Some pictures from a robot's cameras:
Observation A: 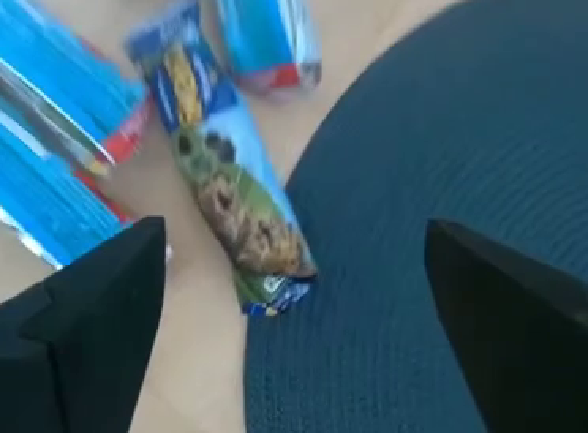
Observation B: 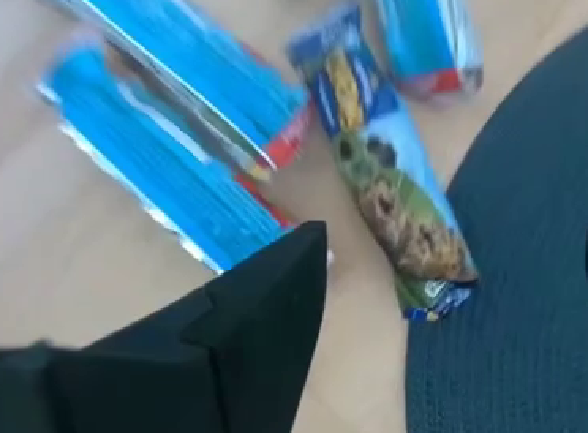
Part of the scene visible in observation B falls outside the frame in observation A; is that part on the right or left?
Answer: left
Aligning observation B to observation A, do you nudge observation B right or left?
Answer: left
